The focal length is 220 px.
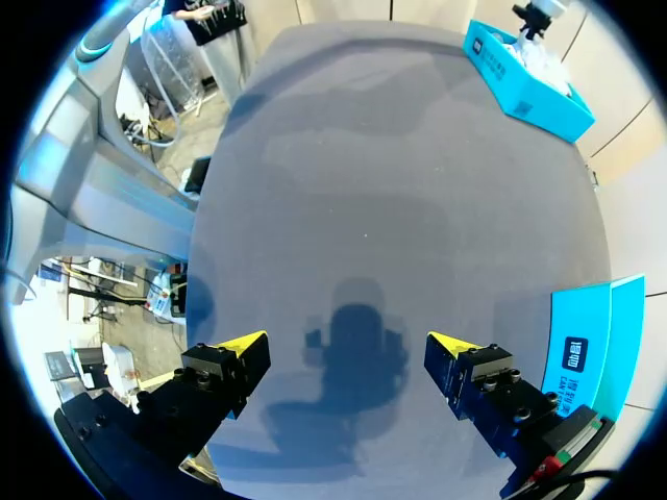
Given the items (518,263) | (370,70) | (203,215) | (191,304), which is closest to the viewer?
(518,263)

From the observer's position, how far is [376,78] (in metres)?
0.367

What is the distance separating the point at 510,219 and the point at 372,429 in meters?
0.398

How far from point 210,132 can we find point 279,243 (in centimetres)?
179.2

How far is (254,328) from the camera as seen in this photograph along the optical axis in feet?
0.942

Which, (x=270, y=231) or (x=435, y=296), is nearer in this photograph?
(x=435, y=296)

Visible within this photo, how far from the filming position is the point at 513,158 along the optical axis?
1.021 feet

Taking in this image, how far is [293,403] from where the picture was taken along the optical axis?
263 millimetres

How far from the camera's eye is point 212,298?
0.299 meters

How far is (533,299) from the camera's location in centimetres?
26.4

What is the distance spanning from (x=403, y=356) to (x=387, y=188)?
0.796ft

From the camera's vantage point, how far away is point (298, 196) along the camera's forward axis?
12.59 inches

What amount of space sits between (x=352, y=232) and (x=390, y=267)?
0.230 ft

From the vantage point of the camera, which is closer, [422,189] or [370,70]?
[422,189]

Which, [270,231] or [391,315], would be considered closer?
[391,315]

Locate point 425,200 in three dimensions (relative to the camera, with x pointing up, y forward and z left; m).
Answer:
(0.083, 0.305, -0.115)

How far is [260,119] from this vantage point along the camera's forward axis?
1.187ft

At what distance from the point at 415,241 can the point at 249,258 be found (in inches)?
9.57

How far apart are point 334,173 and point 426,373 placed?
326 millimetres

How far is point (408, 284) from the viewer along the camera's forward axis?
0.285 m

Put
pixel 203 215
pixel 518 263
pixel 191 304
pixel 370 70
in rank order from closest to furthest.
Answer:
pixel 518 263
pixel 191 304
pixel 203 215
pixel 370 70

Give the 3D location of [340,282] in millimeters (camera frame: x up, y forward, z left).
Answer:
(-36, 292, 11)

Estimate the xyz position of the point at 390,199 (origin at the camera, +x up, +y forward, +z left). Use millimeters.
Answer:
(83, 309, -62)
